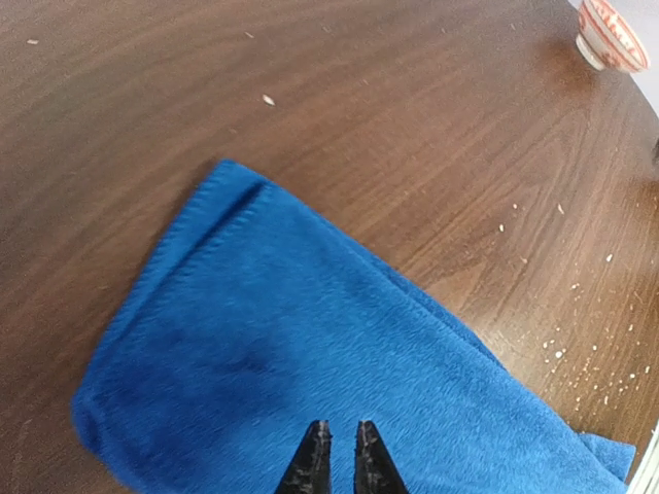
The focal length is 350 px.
How far off is the spot at pixel (248, 430) from whoever took this picture?
Answer: Estimated at 12.9 cm.
If I'm looking through this camera, how far away is the spot at pixel (187, 35)?
Answer: The spot at pixel (187, 35) sits about 16.3 cm away.
what is distance of the spot at pixel (363, 166) to the camera
Answer: Roughly 17.3 cm.
What's the range from the camera to the spot at pixel (218, 226)?
Answer: I'd estimate 14.4 cm.
